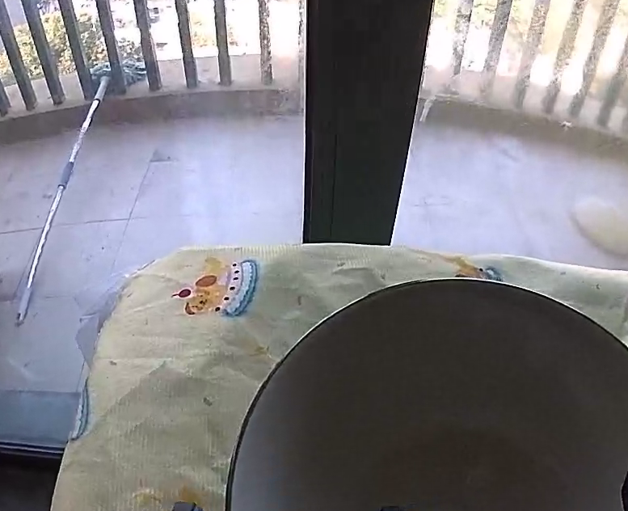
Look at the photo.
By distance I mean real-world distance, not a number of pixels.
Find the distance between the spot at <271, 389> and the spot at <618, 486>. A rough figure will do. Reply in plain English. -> The spot at <271, 389> and the spot at <618, 486> sit about 10 centimeters from each other.
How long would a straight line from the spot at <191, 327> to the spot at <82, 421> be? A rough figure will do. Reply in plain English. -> The distance from the spot at <191, 327> to the spot at <82, 421> is 6 centimeters.
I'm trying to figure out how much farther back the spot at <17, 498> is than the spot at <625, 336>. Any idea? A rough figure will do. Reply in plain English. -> Subtracting the depth of the spot at <625, 336> from that of the spot at <17, 498> gives 55 centimeters.
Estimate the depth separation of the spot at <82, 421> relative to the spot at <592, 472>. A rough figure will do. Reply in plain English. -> Along the optical axis, the spot at <82, 421> is offset behind the spot at <592, 472> by 4 centimeters.
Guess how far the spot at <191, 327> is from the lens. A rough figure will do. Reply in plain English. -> The camera sees the spot at <191, 327> at a depth of 19 centimeters.
